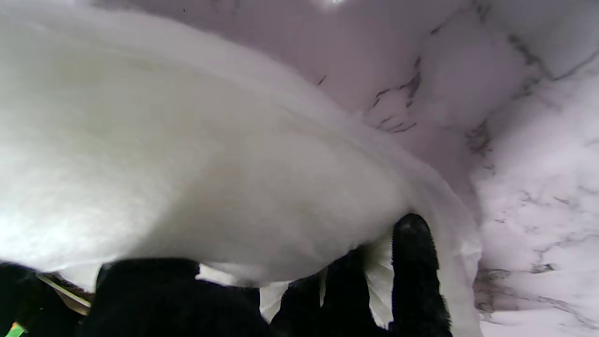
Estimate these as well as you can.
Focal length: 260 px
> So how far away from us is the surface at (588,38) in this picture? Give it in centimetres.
Roughly 8.1 centimetres.
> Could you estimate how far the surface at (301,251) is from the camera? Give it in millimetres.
Estimated at 94 millimetres.
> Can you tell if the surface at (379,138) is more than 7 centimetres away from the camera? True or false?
true
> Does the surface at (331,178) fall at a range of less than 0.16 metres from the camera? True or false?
true
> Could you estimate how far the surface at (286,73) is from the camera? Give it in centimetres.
It's roughly 10.9 centimetres from the lens.
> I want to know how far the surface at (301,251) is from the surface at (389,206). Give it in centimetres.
Around 3.7 centimetres.
